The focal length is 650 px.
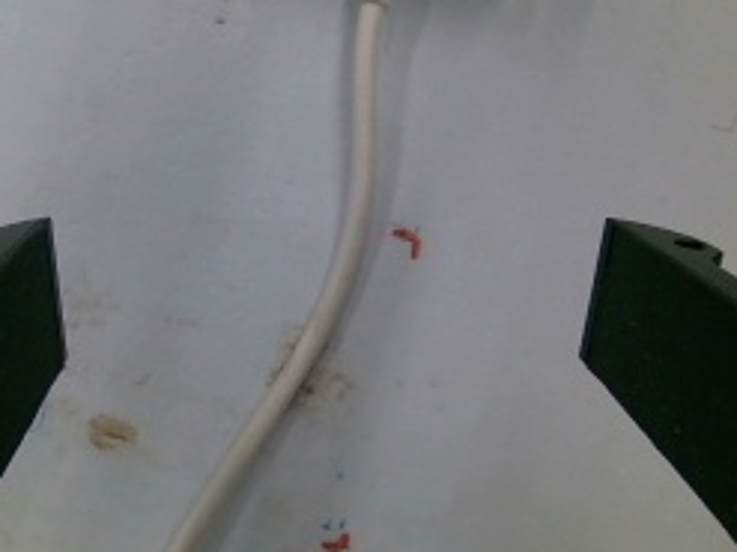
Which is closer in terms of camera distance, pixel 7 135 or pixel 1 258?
pixel 1 258

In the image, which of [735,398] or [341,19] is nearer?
[735,398]

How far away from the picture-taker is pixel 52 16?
198 mm

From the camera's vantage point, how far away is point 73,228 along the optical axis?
20.0cm

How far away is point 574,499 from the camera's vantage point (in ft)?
0.698

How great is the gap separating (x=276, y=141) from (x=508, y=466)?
125 mm

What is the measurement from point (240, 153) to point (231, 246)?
3.0 centimetres

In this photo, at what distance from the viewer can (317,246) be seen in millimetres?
206

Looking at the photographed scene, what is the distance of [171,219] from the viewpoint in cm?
20.2

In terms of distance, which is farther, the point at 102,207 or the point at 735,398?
the point at 102,207

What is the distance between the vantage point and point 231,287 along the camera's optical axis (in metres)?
0.204

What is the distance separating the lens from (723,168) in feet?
0.706

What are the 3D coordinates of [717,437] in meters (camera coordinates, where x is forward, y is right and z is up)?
(0.087, 0.042, -0.019)

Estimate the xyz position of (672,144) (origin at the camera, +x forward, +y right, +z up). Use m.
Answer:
(0.214, 0.092, 0.041)

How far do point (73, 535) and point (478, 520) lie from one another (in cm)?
12.9

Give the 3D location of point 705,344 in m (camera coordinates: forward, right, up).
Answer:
(0.089, 0.041, -0.008)

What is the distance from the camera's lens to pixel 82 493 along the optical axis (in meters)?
0.201

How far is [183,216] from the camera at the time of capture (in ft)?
0.664

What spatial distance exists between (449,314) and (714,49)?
116 mm

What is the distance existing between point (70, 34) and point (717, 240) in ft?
0.706

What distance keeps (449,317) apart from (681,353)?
117mm
